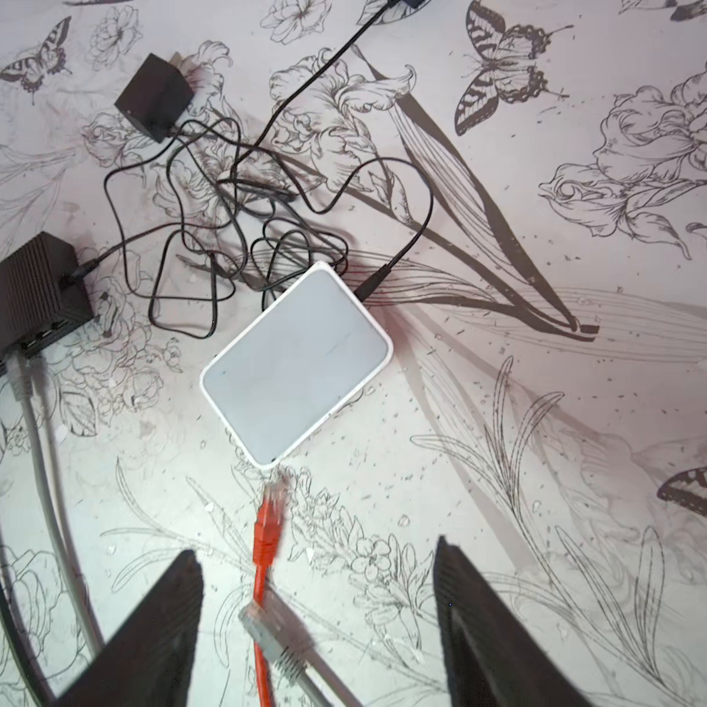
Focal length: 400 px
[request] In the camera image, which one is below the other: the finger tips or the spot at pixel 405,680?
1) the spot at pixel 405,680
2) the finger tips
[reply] 1
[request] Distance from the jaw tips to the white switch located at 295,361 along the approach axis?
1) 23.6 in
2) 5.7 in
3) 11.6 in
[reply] 2
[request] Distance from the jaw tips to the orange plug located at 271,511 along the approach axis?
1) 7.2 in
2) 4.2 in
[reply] 2
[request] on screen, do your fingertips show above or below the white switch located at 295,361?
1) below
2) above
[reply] 1
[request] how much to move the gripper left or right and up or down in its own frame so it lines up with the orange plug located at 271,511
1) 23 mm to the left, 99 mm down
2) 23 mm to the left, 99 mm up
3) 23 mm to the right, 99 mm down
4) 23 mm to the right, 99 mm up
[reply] 1
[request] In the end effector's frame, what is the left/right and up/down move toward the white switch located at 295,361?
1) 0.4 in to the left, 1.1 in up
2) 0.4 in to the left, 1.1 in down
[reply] 2
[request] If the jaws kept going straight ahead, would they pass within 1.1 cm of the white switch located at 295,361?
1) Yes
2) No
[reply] 2
